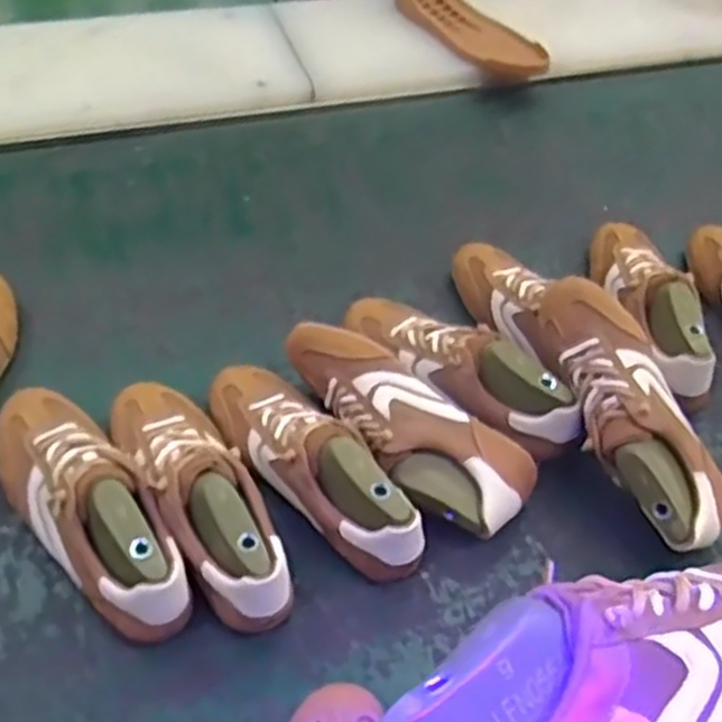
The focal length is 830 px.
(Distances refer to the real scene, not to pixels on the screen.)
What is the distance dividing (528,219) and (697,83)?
45.3cm

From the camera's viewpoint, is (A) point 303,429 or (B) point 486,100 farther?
(B) point 486,100

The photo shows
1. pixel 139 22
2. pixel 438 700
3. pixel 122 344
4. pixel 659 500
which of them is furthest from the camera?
pixel 139 22

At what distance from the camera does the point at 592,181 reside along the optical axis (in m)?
1.108

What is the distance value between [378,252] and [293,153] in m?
0.235

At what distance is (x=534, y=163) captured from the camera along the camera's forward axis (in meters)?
1.123

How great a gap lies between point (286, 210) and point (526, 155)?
339 mm

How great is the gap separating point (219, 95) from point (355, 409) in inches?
22.86

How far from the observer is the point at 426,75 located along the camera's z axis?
1238 millimetres

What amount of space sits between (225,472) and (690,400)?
499 mm

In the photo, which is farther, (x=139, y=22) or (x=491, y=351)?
(x=139, y=22)

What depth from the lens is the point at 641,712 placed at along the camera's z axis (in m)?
0.339

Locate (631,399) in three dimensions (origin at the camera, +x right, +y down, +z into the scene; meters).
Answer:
(0.230, 0.033, 0.697)

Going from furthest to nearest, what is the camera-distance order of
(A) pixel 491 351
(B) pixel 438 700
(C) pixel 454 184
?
(C) pixel 454 184
(A) pixel 491 351
(B) pixel 438 700

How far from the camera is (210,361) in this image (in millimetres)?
859

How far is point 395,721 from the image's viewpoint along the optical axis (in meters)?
0.331

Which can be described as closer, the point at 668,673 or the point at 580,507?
the point at 668,673

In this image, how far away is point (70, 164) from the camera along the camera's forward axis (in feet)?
3.530

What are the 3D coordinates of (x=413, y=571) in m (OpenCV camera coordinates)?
(0.045, 0.181, 0.704)

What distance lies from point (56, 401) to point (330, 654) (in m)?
0.331

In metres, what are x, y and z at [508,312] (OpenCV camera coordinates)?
(0.157, -0.052, 0.882)

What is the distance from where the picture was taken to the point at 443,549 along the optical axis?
733mm

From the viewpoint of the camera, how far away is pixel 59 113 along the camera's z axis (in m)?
1.087
